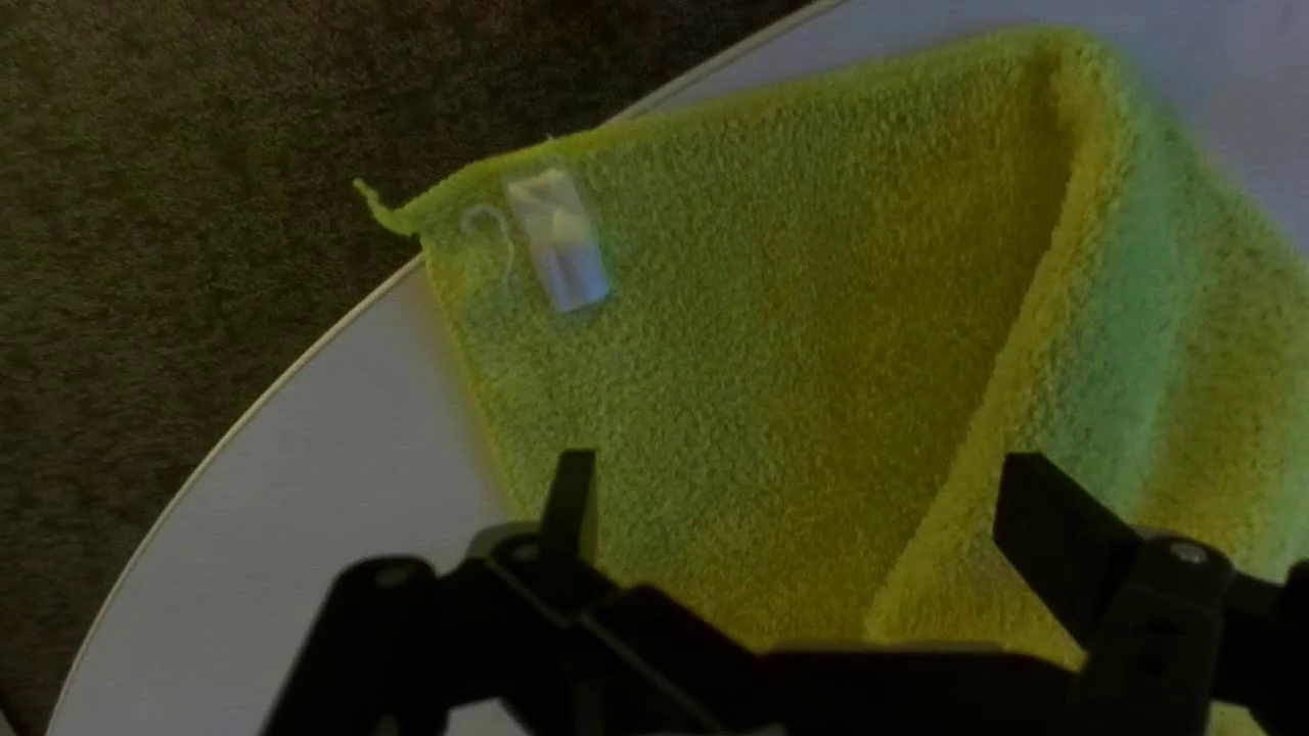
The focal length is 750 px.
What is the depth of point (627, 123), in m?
0.20
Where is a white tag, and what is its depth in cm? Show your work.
Pixel: (557, 240)
Opposite edges: (536, 174), (587, 305)
Size in pixels = sqrt((587 - 536)^2 + (305 - 174)^2) = 141 px
Real size: about 3.8 cm
Distance from the camera = focal length * real size / size in pixels = 750 * 3.8 / 141 = 20.2 cm
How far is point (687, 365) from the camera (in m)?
0.22
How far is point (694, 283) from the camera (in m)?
0.21
